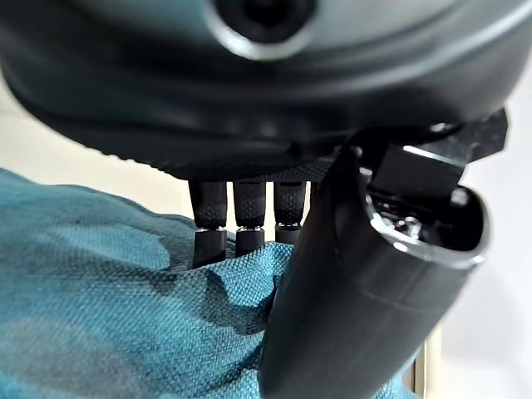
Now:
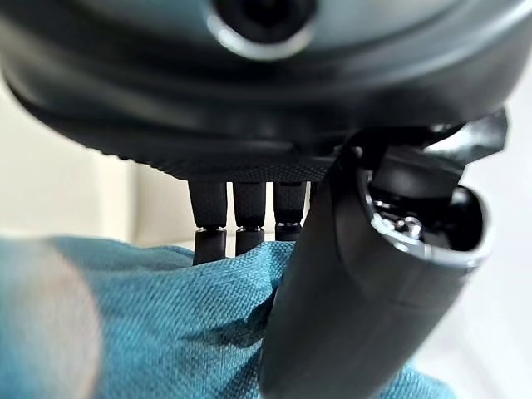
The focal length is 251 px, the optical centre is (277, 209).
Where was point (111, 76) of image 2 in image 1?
on the gripper
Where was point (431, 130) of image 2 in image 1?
on the gripper
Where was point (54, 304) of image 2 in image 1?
hidden
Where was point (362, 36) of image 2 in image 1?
on the gripper
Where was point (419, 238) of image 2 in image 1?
on the gripper
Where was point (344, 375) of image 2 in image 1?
on the gripper
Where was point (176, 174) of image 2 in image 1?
on the gripper
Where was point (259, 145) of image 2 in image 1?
on the gripper
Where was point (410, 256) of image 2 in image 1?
on the gripper
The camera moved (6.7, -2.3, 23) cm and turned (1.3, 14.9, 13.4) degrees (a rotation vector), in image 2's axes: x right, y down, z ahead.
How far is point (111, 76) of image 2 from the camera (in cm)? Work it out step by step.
In image 1: it moves with the camera, so can't triangulate
Depth ≈ 4.9 cm
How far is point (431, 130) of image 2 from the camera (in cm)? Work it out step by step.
In image 1: it moves with the camera, so can't triangulate
Depth ≈ 5.8 cm
